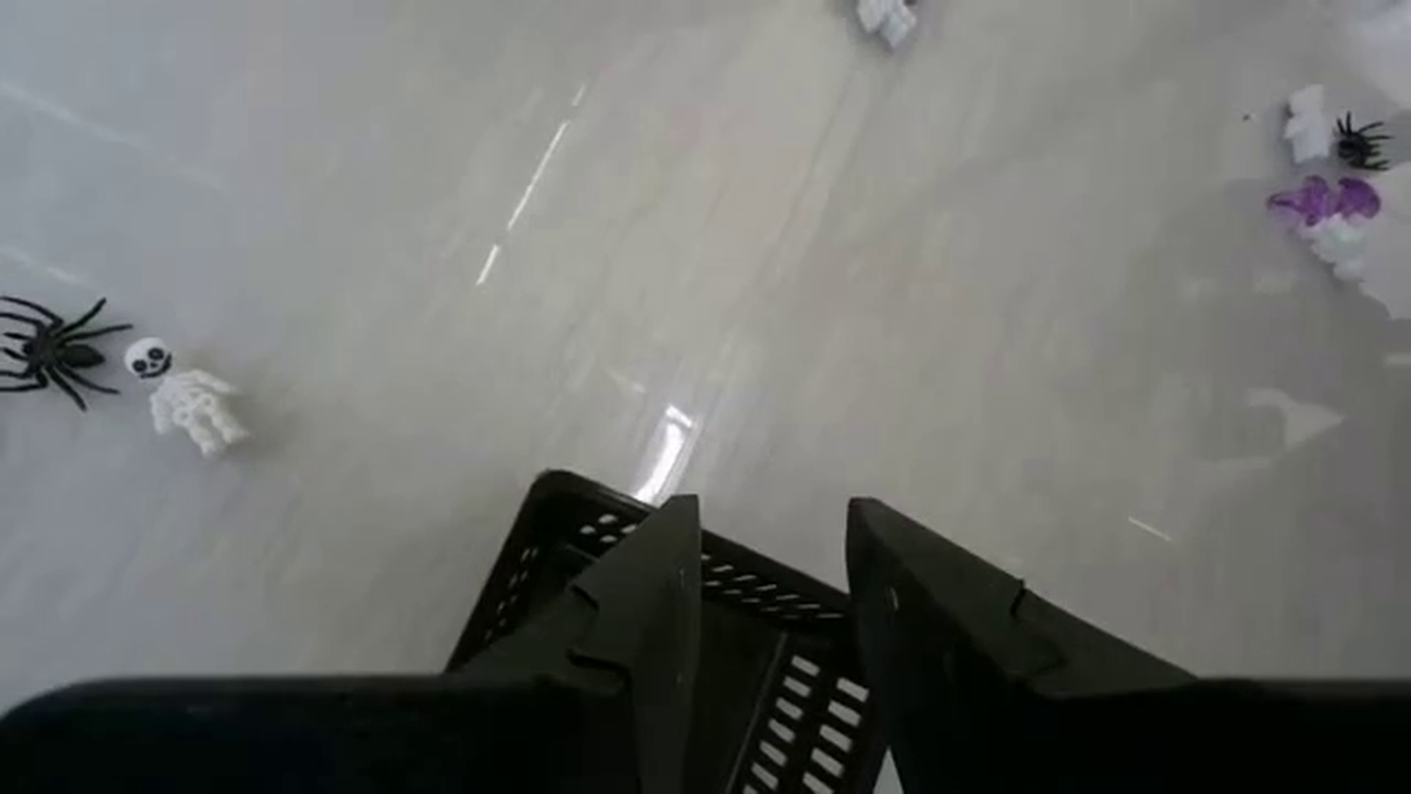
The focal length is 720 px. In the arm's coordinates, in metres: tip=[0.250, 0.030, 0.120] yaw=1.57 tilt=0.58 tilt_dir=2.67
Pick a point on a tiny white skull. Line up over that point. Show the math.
Tiny white skull: pixel (148, 353)
Where the gripper would land: (632, 526)
Gap right in the image ≈ -0.132 m
Gap up in the image ≈ 0.045 m
Image right, in the arm's axes = (cos(yaw), sin(yaw)) = (cos(1.57), sin(1.57)) = (0.001, 1.000)
Image up, in the arm's axes = (-sin(yaw), cos(yaw)) = (-1.000, 0.001)
Move = gap right × image right + gap up × image up = -0.132 × (0.001, 1.000) + 0.045 × (-1.000, 0.001) = (-0.045, -0.132) m
New position = tip + move = (0.250, 0.030) + (-0.045, -0.132) = (0.205, -0.102) m
Length of the move = √((-0.045)² + (-0.132)²) = 0.139 m
Lined up before moving (within 0.02 m)? 0.139 ≥ 0.02, so no
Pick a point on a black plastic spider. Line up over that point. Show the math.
Black plastic spider: pixel (51, 353)
Where the gripper would land: (632, 526)
Gap right in the image ≈ -0.157 m
Gap up in the image ≈ 0.046 m
Image right, in the arm's axes = (cos(yaw), sin(yaw)) = (cos(1.57), sin(1.57)) = (0.001, 1.000)
Image up, in the arm's axes = (-sin(yaw), cos(yaw)) = (-1.000, 0.001)
Move = gap right × image right + gap up × image up = -0.157 × (0.001, 1.000) + 0.046 × (-1.000, 0.001) = (-0.046, -0.157) m
New position = tip + move = (0.250, 0.030) + (-0.046, -0.157) = (0.204, -0.127) m
Length of the move = √((-0.046)² + (-0.157)²) = 0.164 m
Lined up before moving (within 0.02 m)? 0.164 ≥ 0.02, so no
